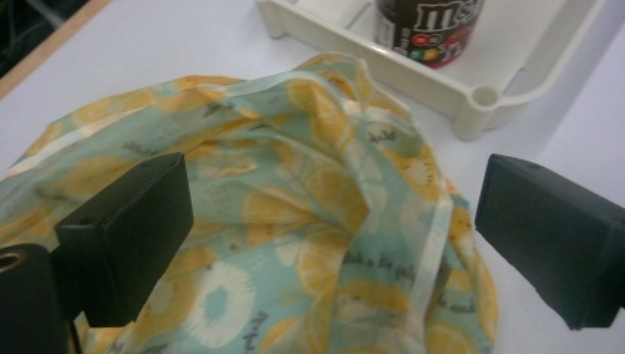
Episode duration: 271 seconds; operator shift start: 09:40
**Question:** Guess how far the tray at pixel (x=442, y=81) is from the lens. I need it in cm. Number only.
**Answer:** 17.2

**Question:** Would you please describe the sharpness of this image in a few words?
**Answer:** Soft and slightly blurry

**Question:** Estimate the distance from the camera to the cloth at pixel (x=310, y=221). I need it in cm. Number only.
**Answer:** 18.4

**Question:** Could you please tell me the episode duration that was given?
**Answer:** 271 seconds

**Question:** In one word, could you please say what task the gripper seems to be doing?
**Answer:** Grasping

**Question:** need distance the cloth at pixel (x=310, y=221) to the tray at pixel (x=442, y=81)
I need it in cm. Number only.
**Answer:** 10.6

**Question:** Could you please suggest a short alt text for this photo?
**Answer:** Gripper over crumpled fruit-print fabric

